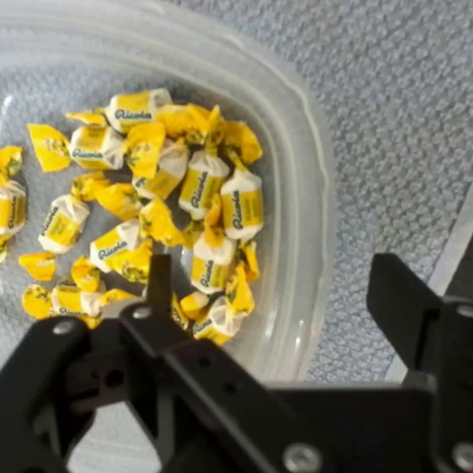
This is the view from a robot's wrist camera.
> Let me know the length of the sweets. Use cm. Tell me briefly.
Best guess, 2.4 cm.
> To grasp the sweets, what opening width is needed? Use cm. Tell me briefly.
I'd say 1.4 cm.
